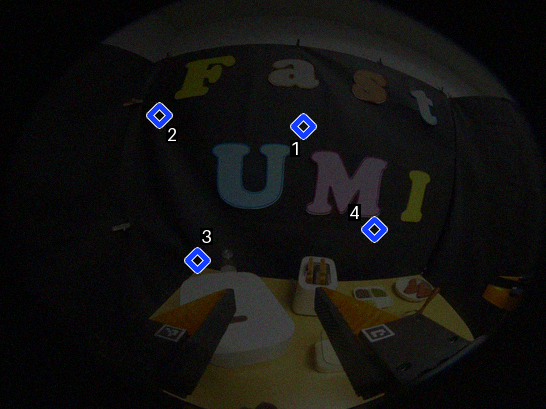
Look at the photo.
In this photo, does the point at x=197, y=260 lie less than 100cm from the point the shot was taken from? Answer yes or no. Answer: yes
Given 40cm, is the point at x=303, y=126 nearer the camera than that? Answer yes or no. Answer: no
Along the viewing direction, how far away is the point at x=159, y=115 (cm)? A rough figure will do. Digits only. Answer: 66
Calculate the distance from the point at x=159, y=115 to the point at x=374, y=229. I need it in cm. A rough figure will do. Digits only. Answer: 120
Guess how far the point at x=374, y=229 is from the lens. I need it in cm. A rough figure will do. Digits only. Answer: 73
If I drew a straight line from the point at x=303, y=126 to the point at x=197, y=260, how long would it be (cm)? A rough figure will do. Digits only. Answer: 85
